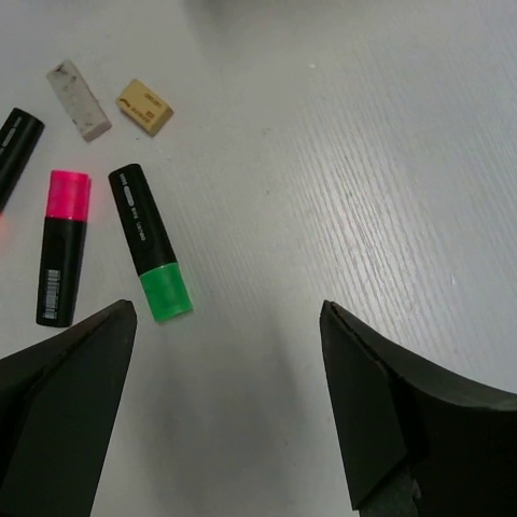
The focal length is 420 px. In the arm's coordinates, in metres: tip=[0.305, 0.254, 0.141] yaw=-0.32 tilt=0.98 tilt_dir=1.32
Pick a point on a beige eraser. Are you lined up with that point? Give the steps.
Beige eraser: at (138, 101)
Going straight down, the gripper lands at: (256, 307)
Gap right in the picture ≈ -0.078 m
Gap up in the picture ≈ 0.136 m
Picture right, in the arm's axes = (cos(yaw), sin(yaw)) = (cos(-0.32), sin(-0.32)) = (0.949, -0.315)
Picture up, in the arm's axes = (-sin(yaw), cos(yaw)) = (0.315, 0.949)
Move = gap right · picture right + gap up · picture up = -0.078 · (0.949, -0.315) + 0.136 · (0.315, 0.949) = (-0.031, 0.154) m
New position = tip + move = (0.305, 0.254) + (-0.031, 0.154) = (0.274, 0.408) m
Distance to move = √((-0.031)² + 0.154²) = 0.157 m
Lined up (within 0.02 m)? 0.157 ≥ 0.02, so no
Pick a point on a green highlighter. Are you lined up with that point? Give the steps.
Green highlighter: at (156, 266)
Going straight down, the gripper lands at: (256, 307)
Gap right in the picture ≈ -0.062 m
Gap up in the picture ≈ 0.026 m
Picture right, in the arm's axes = (cos(yaw), sin(yaw)) = (cos(-0.32), sin(-0.32)) = (0.949, -0.315)
Picture up, in the arm's axes = (-sin(yaw), cos(yaw)) = (0.315, 0.949)
Move = gap right · picture right + gap up · picture up = -0.062 · (0.949, -0.315) + 0.026 · (0.315, 0.949) = (-0.051, 0.044) m
New position = tip + move = (0.305, 0.254) + (-0.051, 0.044) = (0.254, 0.298) m
Distance to move = √((-0.051)² + 0.044²) = 0.067 m
Lined up (within 0.02 m)? 0.067 ≥ 0.02, so no
